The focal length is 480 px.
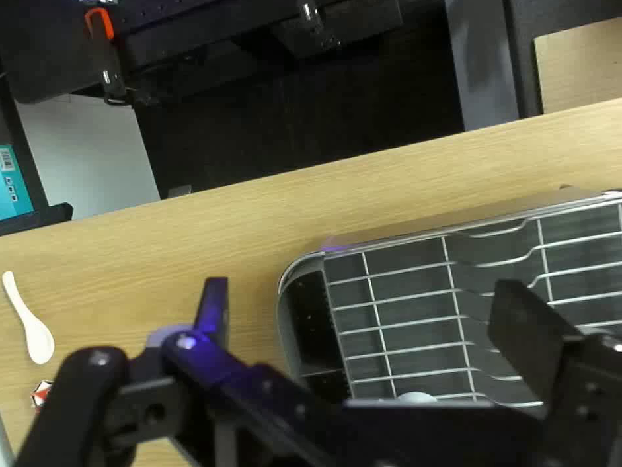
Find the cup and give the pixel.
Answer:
(416, 397)

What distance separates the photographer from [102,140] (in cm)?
111.3

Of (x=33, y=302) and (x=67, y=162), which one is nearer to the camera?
(x=33, y=302)

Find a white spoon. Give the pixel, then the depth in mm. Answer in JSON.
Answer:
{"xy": [29, 321], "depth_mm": 652}

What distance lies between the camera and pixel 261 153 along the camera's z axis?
131.2 cm

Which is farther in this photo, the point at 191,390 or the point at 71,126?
the point at 71,126

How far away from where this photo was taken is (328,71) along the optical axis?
4.070 feet

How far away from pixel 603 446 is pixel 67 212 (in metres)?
0.786

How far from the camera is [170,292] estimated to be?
0.624 metres

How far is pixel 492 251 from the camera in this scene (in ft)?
1.669

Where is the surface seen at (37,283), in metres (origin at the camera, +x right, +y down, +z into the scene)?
(-0.380, 0.069, 0.646)

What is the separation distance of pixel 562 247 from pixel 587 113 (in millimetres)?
141

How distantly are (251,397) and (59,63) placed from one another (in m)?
0.692

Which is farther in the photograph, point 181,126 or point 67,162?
point 181,126

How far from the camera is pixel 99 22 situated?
0.615 metres

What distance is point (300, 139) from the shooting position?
50.82 inches

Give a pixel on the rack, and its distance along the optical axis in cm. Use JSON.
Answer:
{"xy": [412, 327], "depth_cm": 55.7}

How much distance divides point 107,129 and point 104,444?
1178mm

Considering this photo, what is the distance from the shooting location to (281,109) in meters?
1.278

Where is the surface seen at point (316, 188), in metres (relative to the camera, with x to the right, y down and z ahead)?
(0.006, -0.053, 0.572)
